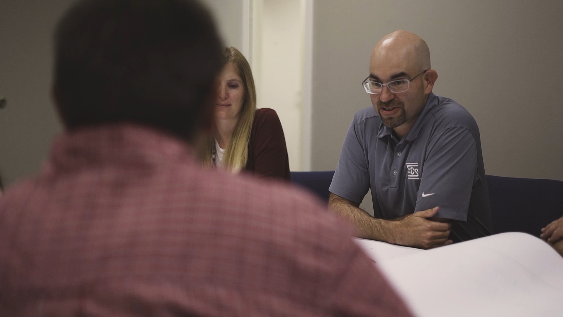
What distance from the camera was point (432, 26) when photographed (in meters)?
2.95

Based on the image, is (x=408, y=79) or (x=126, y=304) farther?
(x=408, y=79)

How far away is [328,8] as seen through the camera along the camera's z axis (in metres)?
3.30

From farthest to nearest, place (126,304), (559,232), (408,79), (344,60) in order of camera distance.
(344,60) > (408,79) > (559,232) > (126,304)

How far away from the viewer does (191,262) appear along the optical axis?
416 millimetres

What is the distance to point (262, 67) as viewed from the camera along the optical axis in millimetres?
3641

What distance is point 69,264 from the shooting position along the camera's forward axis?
0.42 meters

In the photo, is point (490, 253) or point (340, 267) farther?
point (490, 253)

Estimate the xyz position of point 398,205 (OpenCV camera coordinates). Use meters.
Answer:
(0.45, 0.18, 1.89)

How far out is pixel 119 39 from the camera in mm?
450

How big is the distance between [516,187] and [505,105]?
0.89 meters

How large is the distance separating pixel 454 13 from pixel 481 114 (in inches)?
24.5

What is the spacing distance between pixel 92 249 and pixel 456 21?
2.89 m

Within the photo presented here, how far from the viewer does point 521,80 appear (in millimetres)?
2738

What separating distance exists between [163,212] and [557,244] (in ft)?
4.85

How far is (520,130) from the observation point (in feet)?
9.07

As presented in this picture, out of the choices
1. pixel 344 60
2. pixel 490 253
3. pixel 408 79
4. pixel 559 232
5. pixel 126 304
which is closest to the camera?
pixel 126 304

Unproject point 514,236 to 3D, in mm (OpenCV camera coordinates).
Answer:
(619, 207, 1311)

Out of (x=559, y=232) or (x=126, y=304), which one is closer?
(x=126, y=304)

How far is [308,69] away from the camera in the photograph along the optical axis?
3.38m

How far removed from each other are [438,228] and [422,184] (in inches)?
7.6

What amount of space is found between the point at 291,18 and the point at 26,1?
179cm

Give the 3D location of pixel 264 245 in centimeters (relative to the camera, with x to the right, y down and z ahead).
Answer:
(-1, 8, 43)
